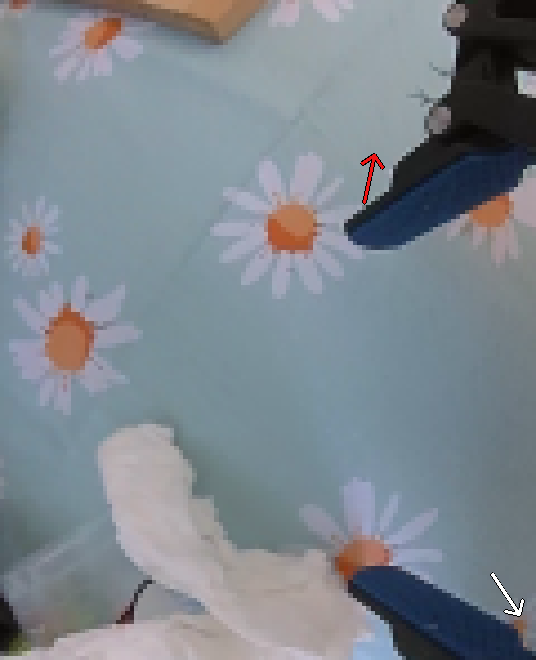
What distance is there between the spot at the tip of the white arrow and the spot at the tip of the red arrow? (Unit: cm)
20.7
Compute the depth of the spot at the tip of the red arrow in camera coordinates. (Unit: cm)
15.0
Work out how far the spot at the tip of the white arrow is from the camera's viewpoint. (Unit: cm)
13.8
